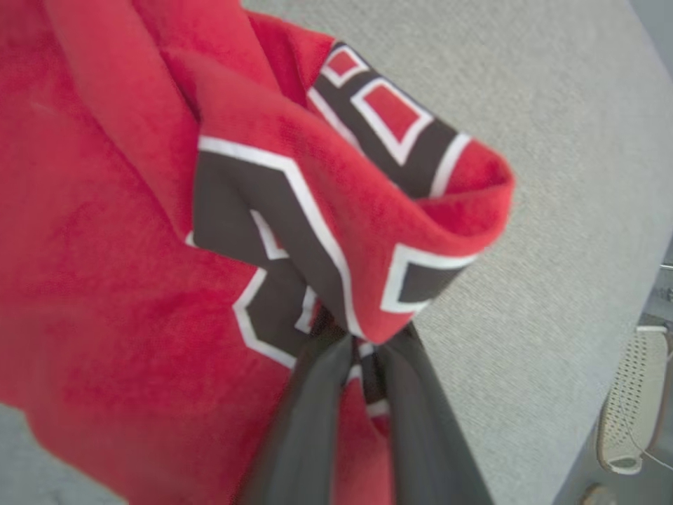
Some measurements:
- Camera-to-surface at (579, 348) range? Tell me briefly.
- 8.3 inches, roughly.
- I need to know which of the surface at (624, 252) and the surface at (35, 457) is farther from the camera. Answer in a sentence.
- I'd go with the surface at (624, 252).
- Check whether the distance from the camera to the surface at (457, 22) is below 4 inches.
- No.
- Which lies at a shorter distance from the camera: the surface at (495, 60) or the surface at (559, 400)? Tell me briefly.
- Looks like the surface at (495, 60).
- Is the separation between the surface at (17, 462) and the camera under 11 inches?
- Yes.
